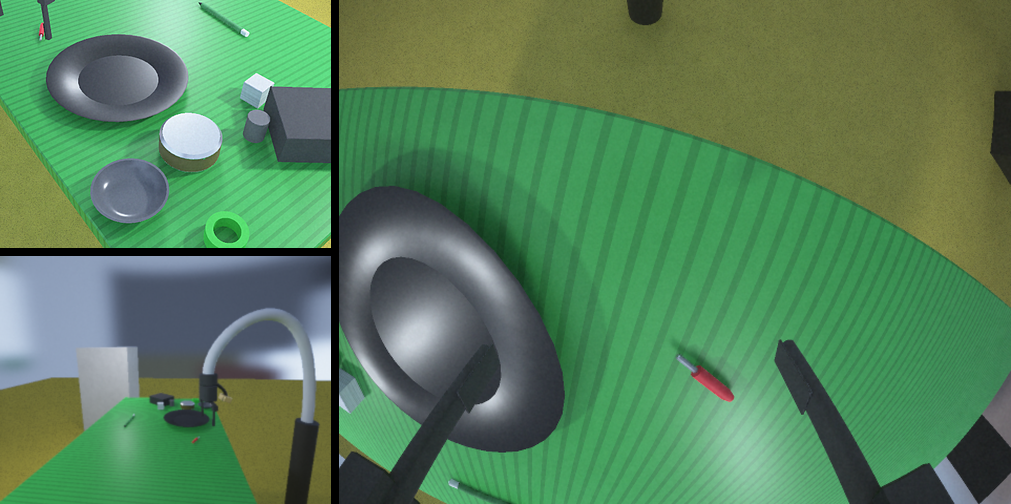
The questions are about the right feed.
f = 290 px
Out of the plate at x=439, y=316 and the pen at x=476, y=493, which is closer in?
plate
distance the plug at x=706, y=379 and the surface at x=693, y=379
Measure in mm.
13
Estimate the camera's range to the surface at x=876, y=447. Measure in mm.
255
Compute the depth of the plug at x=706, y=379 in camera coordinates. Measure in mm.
169
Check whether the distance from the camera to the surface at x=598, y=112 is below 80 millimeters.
No.
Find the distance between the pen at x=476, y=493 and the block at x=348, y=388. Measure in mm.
211
